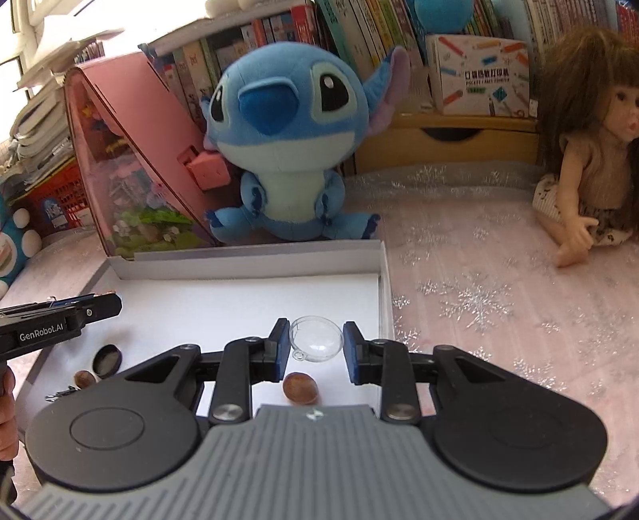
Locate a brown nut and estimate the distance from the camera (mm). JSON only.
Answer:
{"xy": [300, 388], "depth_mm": 161}

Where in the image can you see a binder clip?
(60, 394)

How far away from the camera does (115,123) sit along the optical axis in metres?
0.216

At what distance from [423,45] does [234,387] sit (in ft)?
1.289

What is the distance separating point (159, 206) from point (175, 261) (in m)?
0.074

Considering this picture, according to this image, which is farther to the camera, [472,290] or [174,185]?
[174,185]

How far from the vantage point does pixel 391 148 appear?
0.317 metres

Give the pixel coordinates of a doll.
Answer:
(591, 160)

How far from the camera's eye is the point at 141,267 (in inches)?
10.99

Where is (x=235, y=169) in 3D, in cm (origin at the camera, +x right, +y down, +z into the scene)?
(-8.4, -8.8, 29.3)

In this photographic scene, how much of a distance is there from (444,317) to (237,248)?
0.577 ft

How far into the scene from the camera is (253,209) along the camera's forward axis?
26.1 centimetres

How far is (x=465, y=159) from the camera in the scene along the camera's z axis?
0.304 m

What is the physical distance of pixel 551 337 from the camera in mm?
159

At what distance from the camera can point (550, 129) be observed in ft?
0.723

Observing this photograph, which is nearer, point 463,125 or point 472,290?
point 472,290

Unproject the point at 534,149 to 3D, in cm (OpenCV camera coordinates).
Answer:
(26.5, -12.7, 27.2)

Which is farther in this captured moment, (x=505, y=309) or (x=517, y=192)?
(x=517, y=192)

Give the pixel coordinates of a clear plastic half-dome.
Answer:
(316, 339)

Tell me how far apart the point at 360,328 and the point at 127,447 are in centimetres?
17.8

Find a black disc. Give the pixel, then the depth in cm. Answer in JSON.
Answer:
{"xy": [107, 361], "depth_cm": 20.0}

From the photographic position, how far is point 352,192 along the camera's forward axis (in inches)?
12.80
